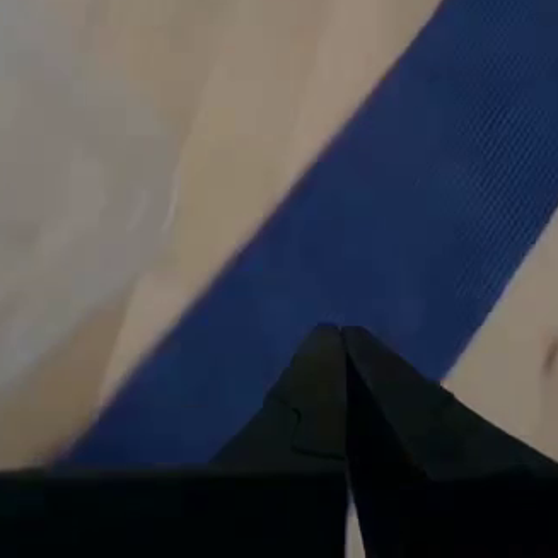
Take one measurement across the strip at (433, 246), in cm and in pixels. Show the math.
True size ~ 9.7 cm
Opposite edges: (320, 153), (497, 299)
Size in pixels = sqrt((497 - 320)**2 + (299 - 153)**2) = 229 px
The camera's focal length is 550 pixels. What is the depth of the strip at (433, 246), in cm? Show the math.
Distance from the camera = focal length * true size / size in pixels = 550 * 9.7 / 229 = 23.3 cm
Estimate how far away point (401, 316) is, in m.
0.23
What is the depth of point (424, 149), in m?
0.24
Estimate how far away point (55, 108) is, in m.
0.22
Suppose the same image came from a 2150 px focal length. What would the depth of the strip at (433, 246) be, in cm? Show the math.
Distance from the camera = focal length * true size / size in pixels = 2150 * 9.7 / 229 = 91.1 cm
